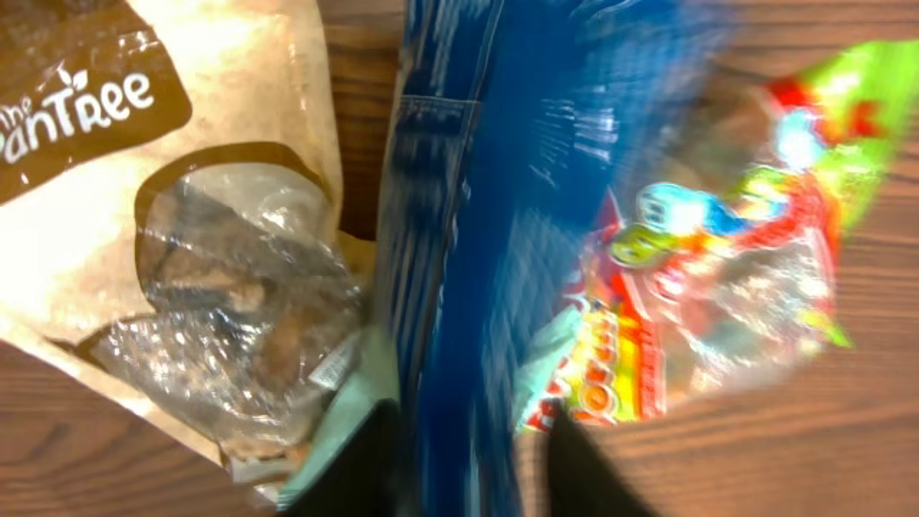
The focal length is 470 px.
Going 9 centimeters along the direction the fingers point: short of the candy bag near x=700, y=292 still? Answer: no
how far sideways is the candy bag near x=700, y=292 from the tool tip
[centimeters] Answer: right: 8.4 centimeters
